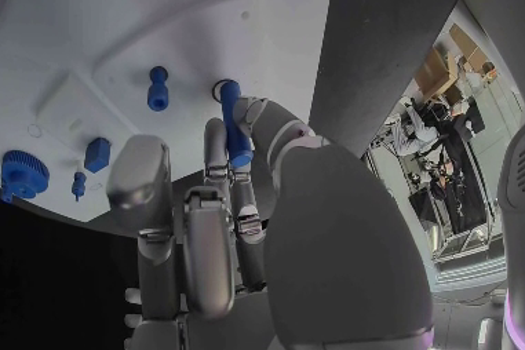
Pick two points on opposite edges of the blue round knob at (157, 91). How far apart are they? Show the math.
Actual size ≈ 2.4 cm
Opposite edges: (157, 66), (157, 110)
Size in pixels = 110 − 66 = 44 px
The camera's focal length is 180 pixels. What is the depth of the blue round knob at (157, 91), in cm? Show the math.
Distance = focal length × actual size ÷ size in pixels = 180 × 2.4 ÷ 44 = 9.8 cm
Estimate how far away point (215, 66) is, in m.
0.114
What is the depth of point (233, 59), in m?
0.115
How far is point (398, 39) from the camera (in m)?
0.151
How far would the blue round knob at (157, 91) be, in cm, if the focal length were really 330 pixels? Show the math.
Distance = focal length × actual size ÷ size in pixels = 330 × 2.4 ÷ 44 = 18.0 cm
